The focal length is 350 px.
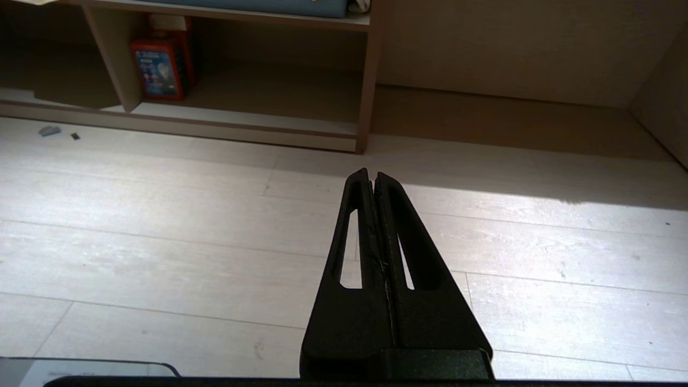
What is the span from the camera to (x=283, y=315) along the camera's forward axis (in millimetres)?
777

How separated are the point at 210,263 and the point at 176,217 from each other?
7.82 inches

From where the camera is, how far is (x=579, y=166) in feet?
3.947

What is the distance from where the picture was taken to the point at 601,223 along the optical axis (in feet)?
3.353

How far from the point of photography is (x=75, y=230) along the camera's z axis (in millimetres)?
907

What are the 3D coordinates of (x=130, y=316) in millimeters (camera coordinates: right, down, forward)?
(-472, 265, 749)

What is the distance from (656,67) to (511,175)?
0.831 metres

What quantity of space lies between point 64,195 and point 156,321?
0.545 meters

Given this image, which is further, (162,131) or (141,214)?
(162,131)

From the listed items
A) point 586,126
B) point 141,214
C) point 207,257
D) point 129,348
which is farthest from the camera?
point 586,126

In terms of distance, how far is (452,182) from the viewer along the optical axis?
3.659 feet

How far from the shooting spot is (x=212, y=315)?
0.764m

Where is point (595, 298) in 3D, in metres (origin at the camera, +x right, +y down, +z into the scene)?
(0.601, 0.254, 0.845)

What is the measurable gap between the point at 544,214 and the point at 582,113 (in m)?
0.703

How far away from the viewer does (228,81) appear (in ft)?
4.421

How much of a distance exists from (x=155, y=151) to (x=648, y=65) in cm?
187.8

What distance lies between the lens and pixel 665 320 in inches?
32.16

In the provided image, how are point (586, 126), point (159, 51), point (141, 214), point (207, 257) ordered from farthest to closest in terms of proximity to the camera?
1. point (586, 126)
2. point (159, 51)
3. point (141, 214)
4. point (207, 257)

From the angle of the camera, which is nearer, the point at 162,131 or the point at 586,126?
the point at 162,131

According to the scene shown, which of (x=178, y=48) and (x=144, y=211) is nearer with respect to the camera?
(x=144, y=211)

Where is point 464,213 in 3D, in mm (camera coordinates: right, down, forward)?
(339, 56, 1021)

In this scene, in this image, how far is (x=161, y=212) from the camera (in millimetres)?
974

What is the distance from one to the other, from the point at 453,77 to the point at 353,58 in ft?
1.430
